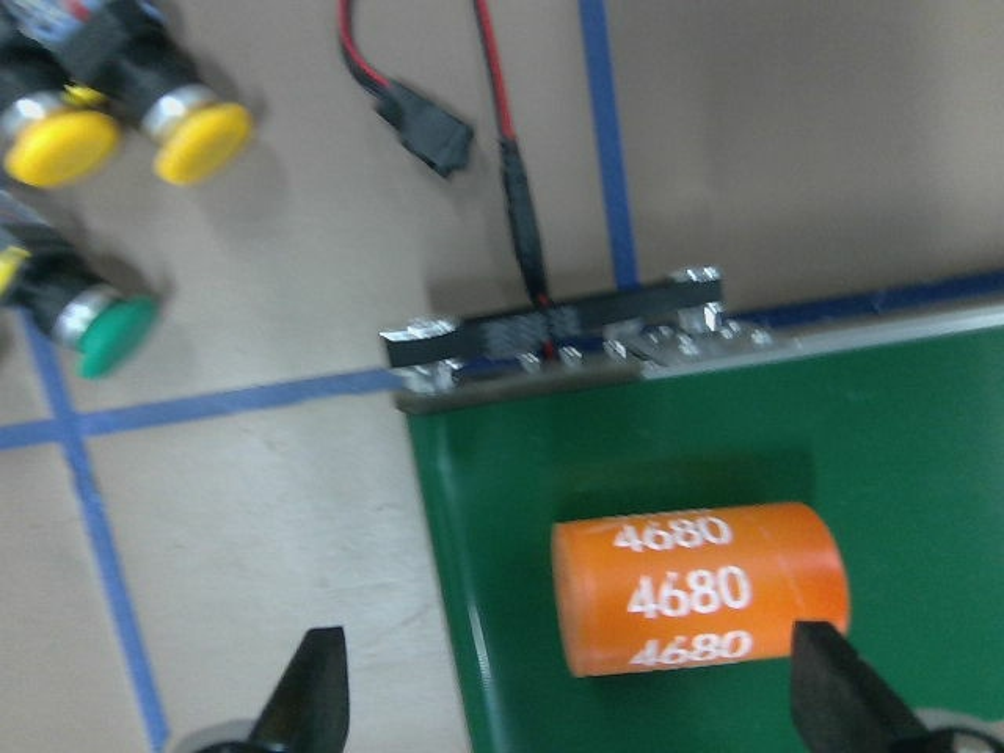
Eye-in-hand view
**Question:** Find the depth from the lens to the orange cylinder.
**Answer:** 21.5cm.

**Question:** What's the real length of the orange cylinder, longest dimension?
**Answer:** 8.7cm.

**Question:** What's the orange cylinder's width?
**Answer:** 4.6cm.

